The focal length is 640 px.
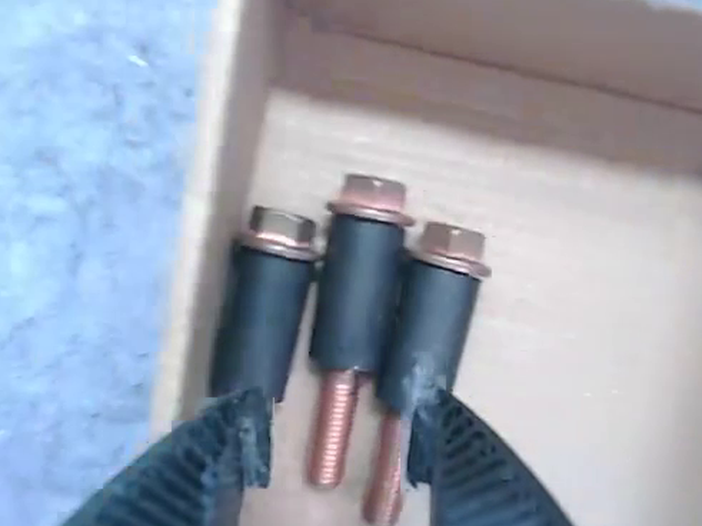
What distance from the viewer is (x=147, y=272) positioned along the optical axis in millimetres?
157

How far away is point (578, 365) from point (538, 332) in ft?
0.045

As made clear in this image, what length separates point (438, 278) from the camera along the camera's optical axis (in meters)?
0.145

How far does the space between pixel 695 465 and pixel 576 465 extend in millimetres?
32

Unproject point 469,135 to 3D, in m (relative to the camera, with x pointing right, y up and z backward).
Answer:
(0.029, 0.031, -0.161)

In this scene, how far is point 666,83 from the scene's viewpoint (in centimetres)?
15.1

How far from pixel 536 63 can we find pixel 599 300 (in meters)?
0.061

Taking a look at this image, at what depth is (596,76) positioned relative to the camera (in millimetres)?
155

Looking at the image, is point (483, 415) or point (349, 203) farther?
point (483, 415)

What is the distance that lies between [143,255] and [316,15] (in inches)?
2.75

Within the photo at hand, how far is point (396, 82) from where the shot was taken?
0.159 meters

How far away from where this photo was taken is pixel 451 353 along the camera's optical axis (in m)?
0.148

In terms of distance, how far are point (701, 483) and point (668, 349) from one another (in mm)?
38

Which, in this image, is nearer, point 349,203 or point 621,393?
point 349,203

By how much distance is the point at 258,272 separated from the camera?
0.142m

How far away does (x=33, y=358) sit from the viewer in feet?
0.511

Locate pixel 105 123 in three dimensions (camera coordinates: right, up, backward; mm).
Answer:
(-59, 34, -155)

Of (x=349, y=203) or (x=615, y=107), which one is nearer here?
(x=349, y=203)

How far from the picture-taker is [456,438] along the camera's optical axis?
113 millimetres

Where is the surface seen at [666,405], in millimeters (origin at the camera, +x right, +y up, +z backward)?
(82, -37, -171)

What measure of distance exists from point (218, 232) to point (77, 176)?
0.054m
